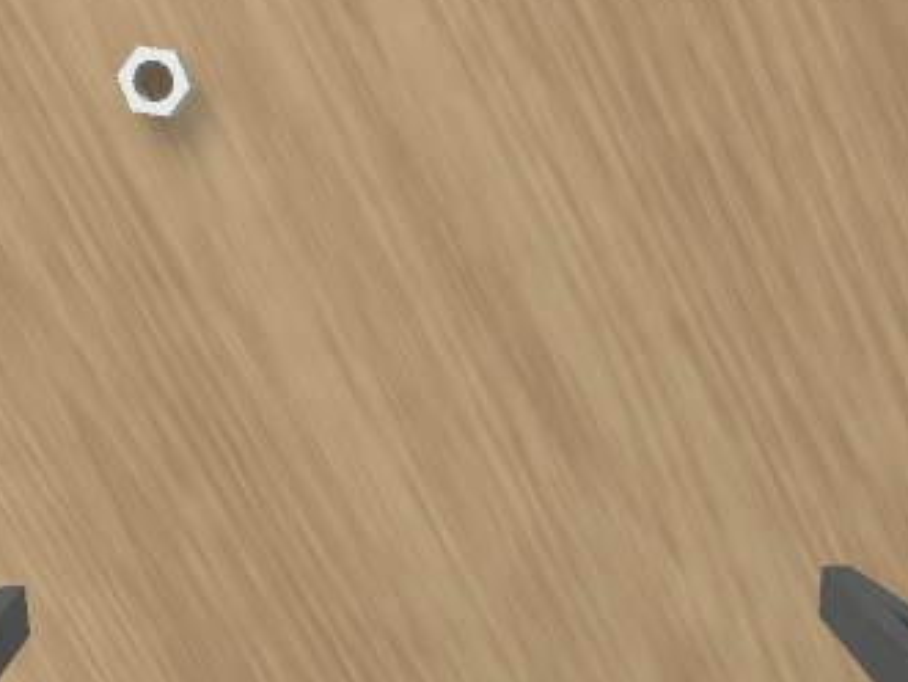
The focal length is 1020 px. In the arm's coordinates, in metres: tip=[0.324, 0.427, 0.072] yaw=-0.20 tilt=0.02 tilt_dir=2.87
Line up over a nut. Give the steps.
Nut: pixel (136, 81)
Going straight down, the gripper lands at: (423, 502)
Error right in the picture ≈ -0.042 m
Error up in the picture ≈ 0.069 m
Picture right, in the arm's axes = (cos(yaw), sin(yaw)) = (cos(-0.20), sin(-0.20)) = (0.980, -0.199)
Picture up, in the arm's axes = (-sin(yaw), cos(yaw)) = (0.199, 0.980)
Move = error right × picture right + error up × picture up = -0.042 × (0.980, -0.199) + 0.069 × (0.199, 0.980) = (-0.027, 0.076) m
Goal = tip + move = (0.324, 0.427) + (-0.027, 0.076) = (0.297, 0.503) m
Distance to move = √((-0.027)² + 0.076²) = 0.081 m
Lined up before moving (within 0.02 m)? 0.081 ≥ 0.02, so no
